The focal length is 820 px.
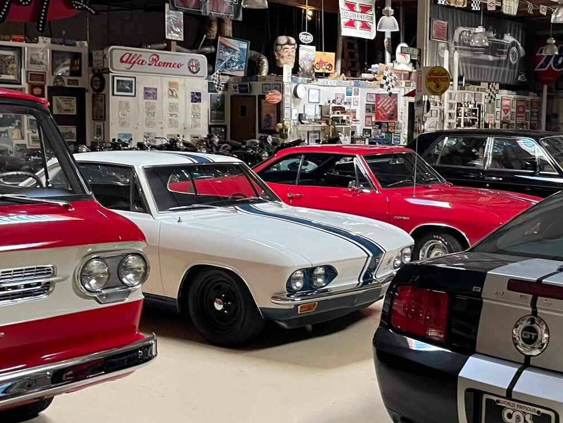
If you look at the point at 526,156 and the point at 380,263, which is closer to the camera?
the point at 380,263

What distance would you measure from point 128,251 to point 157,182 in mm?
2448

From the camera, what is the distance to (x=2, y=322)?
10.7 ft

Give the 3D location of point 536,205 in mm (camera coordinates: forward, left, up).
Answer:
(3686, -1184, 29)

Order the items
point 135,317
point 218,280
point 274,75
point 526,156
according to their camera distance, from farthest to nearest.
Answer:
point 274,75 > point 526,156 > point 218,280 > point 135,317

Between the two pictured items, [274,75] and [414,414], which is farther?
[274,75]

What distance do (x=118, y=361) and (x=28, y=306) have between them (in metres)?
0.43

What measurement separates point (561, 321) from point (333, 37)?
18965mm

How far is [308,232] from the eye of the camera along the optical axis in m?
5.55

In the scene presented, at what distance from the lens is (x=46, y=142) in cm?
404

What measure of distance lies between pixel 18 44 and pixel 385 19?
5399 millimetres

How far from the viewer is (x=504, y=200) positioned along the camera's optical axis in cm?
718

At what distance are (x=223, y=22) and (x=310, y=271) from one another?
1113 cm

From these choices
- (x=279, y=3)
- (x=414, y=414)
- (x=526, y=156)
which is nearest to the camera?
(x=414, y=414)

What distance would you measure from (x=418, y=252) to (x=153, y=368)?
292 cm

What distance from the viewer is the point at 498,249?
3443 mm

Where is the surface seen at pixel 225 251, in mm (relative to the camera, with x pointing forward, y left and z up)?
(5333, 349, -254)

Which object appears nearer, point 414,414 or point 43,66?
point 414,414

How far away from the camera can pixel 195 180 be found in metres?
6.20

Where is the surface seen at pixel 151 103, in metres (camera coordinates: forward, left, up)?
(13.05, 1.98, 1.67)

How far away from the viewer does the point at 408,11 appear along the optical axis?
67.2 ft

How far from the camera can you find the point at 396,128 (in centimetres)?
1636

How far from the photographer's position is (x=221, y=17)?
1381 centimetres
